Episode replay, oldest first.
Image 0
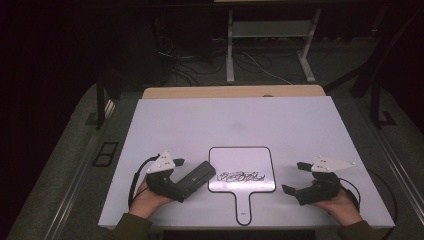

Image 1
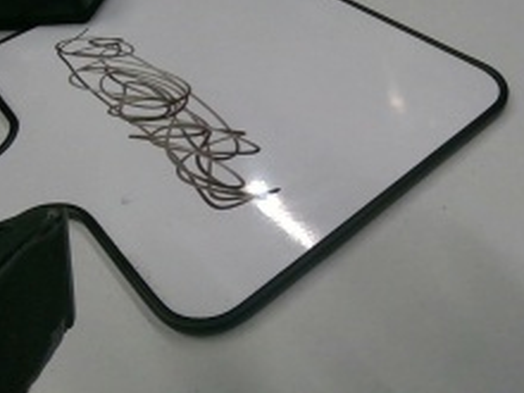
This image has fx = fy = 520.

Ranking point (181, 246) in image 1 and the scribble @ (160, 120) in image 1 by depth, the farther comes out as the scribble @ (160, 120) in image 1.
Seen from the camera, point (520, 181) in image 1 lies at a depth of 17.7cm.
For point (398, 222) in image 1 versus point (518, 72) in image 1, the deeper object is point (518, 72) in image 1.
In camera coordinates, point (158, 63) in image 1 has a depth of 23.7cm.
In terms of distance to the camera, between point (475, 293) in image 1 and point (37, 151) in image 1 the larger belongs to point (37, 151) in image 1.
